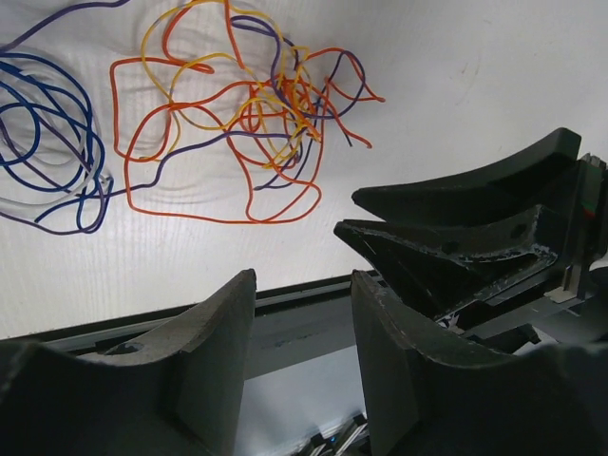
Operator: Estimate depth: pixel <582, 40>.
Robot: It's about 34.3cm away.
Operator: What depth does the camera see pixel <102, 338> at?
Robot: Approximately 29.9cm.
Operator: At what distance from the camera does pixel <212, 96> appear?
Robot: That's 21.0cm.
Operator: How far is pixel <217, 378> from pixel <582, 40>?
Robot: About 43.3cm.
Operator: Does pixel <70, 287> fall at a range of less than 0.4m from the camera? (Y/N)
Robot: Y
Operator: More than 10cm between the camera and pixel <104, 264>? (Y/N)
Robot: Y
